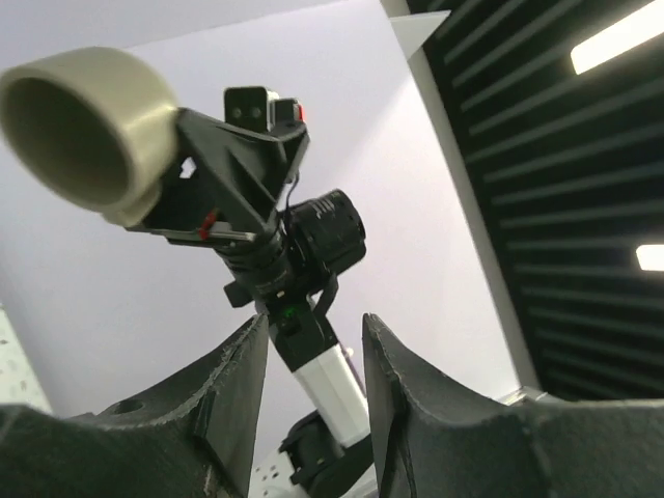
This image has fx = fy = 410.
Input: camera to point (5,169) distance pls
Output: Roughly 712 millimeters.
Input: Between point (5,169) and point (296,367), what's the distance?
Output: Roughly 683 millimeters.
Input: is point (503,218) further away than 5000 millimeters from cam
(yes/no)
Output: No.
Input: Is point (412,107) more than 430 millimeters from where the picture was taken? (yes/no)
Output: Yes.
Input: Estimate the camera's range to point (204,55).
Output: Roughly 819 millimeters.
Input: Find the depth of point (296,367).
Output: Roughly 405 millimeters.
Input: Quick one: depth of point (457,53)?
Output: Roughly 2502 millimeters.
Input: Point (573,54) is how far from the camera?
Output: Roughly 1763 millimeters.
